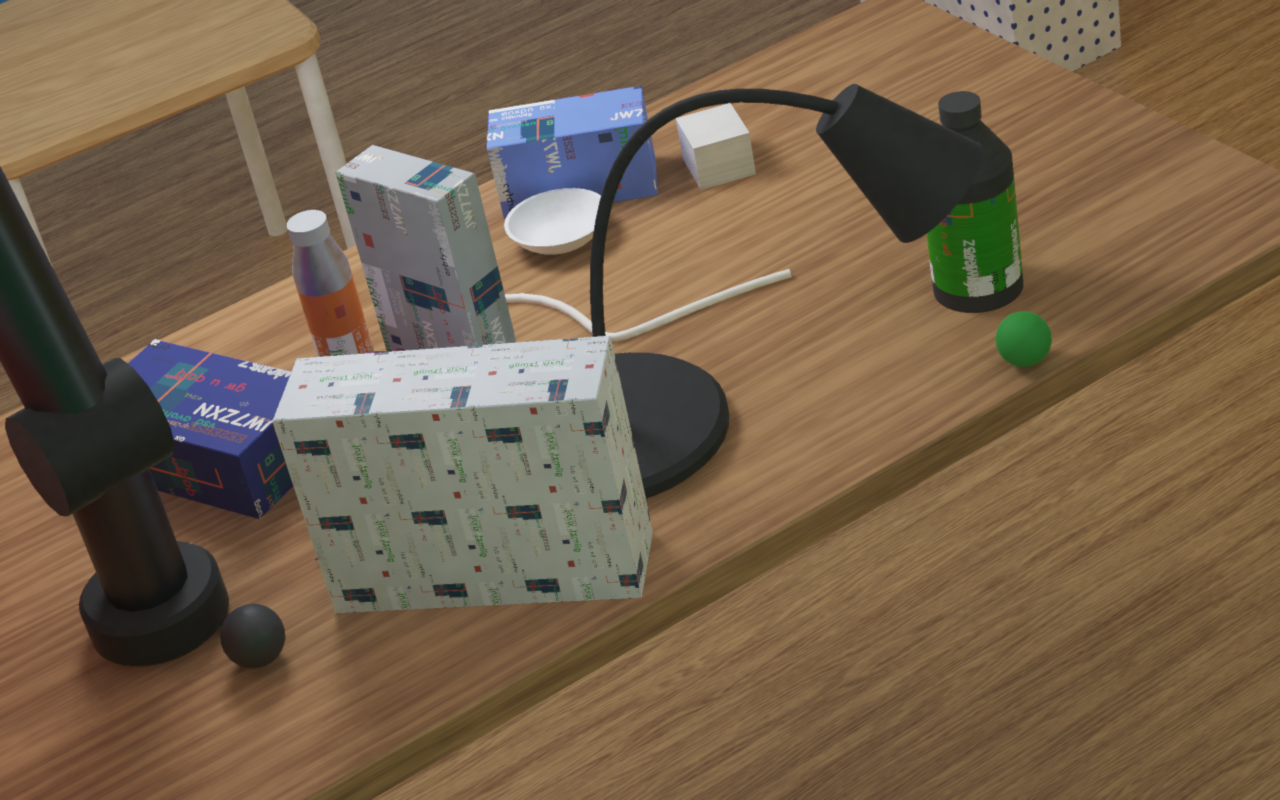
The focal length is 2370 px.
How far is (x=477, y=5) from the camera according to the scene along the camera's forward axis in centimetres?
384.3

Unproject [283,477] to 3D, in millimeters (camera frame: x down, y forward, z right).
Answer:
(56, 1724, -259)

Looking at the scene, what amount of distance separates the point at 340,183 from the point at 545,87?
1906 millimetres

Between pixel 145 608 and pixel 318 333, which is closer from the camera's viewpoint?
pixel 145 608

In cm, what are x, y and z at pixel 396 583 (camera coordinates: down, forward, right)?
(12.3, 158.8, -16.3)

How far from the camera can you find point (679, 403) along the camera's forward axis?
1707 millimetres

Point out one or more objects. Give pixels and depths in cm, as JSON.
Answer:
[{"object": "box", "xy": [569, 146], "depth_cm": 194.5}]

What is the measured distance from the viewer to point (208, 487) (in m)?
1.720

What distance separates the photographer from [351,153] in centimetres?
352.0

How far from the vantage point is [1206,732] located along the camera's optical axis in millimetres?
2305

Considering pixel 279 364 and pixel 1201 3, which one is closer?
pixel 279 364

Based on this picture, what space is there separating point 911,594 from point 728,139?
75.3 centimetres

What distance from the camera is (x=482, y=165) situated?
3.425 m

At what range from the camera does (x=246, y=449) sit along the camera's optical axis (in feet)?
5.519

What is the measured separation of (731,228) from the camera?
1.916 m

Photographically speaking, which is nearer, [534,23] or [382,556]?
[382,556]

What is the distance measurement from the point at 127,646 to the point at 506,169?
1.847 feet

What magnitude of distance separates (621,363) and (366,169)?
0.777 feet
